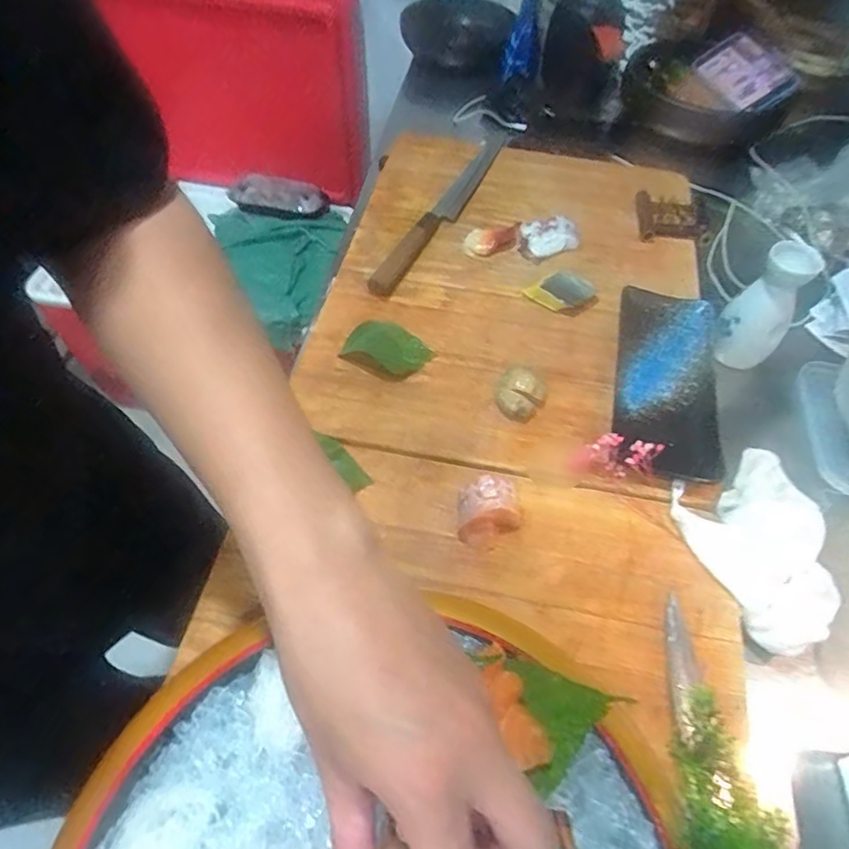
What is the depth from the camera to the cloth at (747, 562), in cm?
46.2
